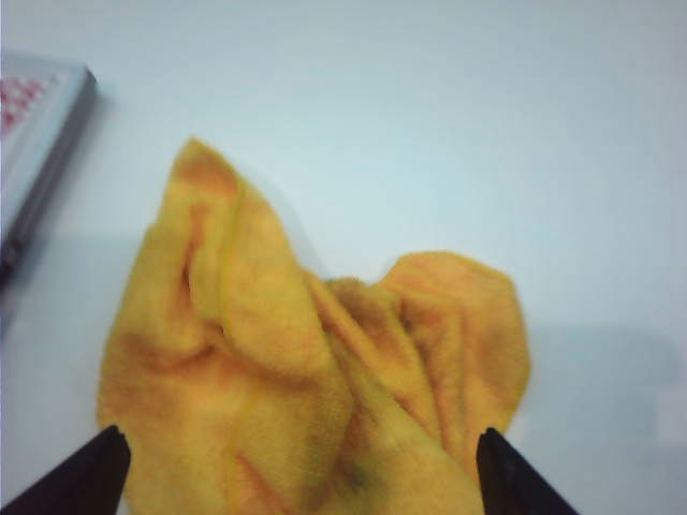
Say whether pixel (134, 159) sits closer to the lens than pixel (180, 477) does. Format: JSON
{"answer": false}

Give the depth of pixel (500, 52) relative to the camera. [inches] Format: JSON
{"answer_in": 11.5}

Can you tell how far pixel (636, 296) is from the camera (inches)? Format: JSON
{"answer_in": 9.6}

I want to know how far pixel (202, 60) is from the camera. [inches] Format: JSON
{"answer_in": 11.3}

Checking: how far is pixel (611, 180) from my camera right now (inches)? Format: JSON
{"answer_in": 10.4}

